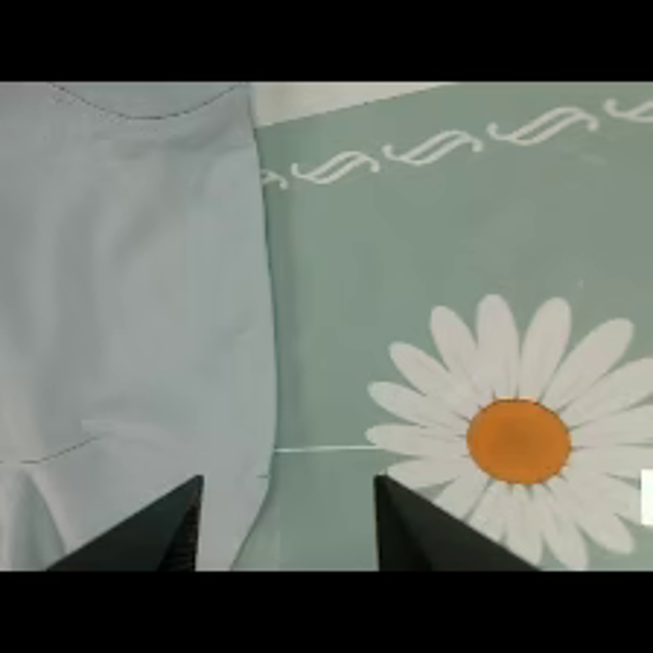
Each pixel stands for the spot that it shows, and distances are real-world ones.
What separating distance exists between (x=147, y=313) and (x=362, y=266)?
0.339 feet

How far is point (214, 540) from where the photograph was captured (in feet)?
1.095

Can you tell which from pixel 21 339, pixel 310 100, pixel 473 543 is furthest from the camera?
pixel 21 339

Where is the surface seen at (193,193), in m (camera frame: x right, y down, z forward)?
(-0.036, -0.069, 0.272)

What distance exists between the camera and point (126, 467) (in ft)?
1.130

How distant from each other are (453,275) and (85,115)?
0.160m

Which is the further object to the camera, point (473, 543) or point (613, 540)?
point (613, 540)

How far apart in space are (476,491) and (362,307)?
9.2 centimetres

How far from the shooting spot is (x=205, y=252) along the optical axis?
28.0 centimetres

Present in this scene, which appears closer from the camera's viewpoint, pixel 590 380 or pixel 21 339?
pixel 590 380

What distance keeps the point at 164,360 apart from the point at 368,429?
0.099 m

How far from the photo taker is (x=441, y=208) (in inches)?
9.48

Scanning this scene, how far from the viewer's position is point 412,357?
0.267 m

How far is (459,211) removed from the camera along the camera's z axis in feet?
0.784

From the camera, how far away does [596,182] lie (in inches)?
8.69

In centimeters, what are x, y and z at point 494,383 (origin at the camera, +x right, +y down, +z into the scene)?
(8.2, 0.8, 25.9)

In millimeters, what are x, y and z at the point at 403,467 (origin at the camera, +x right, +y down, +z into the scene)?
(52, 45, 287)

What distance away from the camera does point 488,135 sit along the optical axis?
0.742 feet

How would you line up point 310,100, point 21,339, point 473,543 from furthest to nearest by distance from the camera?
point 21,339 → point 310,100 → point 473,543

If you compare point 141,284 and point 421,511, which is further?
point 141,284

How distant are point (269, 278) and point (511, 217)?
9.6 centimetres

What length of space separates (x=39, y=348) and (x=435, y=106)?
0.219 metres

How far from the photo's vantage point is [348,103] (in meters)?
0.238
